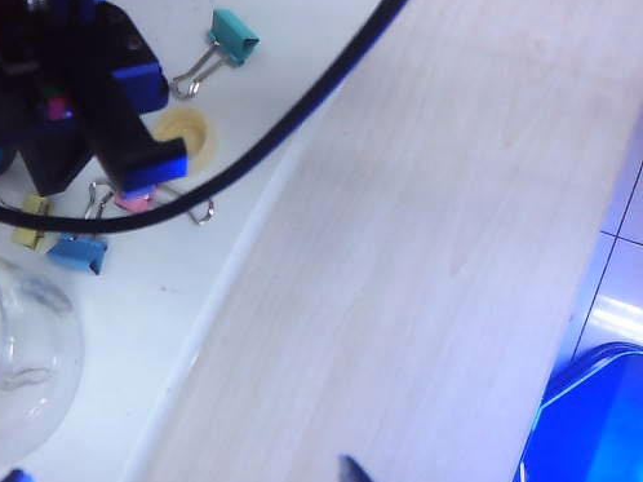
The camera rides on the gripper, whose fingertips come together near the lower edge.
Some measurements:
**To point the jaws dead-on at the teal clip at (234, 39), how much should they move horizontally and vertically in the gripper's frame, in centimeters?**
Move the gripper 0.4 centimeters right and 2.7 centimeters up.

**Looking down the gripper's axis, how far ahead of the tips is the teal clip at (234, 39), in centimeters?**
Estimated 24.4 centimeters.

